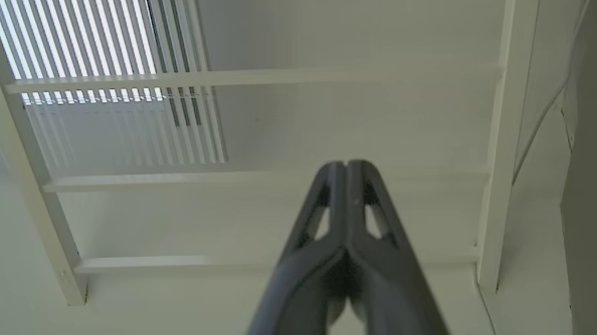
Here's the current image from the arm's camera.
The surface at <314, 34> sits 981 mm from the camera.
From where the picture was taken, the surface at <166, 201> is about 1075 mm away.
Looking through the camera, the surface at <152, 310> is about 1041 mm away.
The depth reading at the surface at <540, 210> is 990 mm.
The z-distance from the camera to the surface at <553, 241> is 976 mm.
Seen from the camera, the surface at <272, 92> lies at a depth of 1034 mm.
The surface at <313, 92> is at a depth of 1031 mm.
